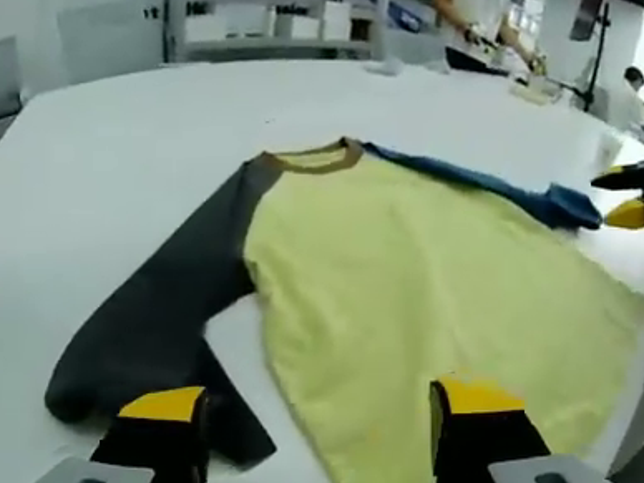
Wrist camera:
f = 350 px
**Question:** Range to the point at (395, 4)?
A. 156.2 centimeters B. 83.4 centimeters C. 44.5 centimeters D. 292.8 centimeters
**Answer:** D. 292.8 centimeters

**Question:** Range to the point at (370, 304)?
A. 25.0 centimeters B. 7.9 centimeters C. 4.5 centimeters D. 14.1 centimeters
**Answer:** A. 25.0 centimeters

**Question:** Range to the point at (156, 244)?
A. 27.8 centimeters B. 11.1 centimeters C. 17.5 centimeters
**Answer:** A. 27.8 centimeters

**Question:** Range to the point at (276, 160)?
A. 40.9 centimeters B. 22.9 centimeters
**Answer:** A. 40.9 centimeters

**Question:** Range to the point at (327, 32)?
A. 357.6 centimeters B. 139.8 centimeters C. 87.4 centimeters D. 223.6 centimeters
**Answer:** D. 223.6 centimeters

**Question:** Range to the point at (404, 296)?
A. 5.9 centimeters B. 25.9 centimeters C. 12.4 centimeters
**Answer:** B. 25.9 centimeters

